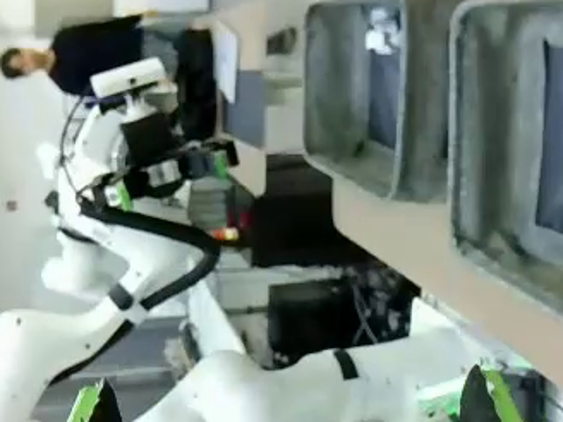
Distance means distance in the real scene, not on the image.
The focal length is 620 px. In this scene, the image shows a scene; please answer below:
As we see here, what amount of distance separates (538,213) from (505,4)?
189 millimetres

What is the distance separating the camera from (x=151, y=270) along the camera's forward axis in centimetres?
81.2

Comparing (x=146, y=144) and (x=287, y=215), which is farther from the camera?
(x=287, y=215)

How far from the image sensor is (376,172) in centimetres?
79.6

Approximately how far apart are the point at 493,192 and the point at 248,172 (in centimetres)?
151.2

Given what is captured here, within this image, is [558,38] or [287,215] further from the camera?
[287,215]

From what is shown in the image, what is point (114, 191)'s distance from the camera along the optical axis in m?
0.59

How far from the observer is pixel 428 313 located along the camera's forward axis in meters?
1.01

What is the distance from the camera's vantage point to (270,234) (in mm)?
1942

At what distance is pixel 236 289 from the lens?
3.01 m

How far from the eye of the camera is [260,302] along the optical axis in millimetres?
3051

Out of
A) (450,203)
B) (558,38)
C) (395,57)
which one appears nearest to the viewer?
(558,38)

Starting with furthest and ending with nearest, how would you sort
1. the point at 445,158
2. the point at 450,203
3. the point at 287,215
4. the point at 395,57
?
the point at 287,215, the point at 395,57, the point at 445,158, the point at 450,203

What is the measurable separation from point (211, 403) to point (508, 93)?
54.4 cm

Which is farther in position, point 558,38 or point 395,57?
point 395,57

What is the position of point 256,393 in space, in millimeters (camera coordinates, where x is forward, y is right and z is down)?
(797, -30, 236)

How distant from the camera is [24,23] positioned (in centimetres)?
533.7

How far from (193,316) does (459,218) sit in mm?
2261

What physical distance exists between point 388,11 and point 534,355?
1.413 ft

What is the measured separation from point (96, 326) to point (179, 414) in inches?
6.52

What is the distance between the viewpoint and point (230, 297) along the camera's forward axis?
300.9 centimetres

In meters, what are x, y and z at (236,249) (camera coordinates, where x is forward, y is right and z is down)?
(2.004, -0.144, 0.122)

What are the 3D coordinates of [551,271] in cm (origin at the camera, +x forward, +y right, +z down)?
(50.2, 22.9, 5.0)
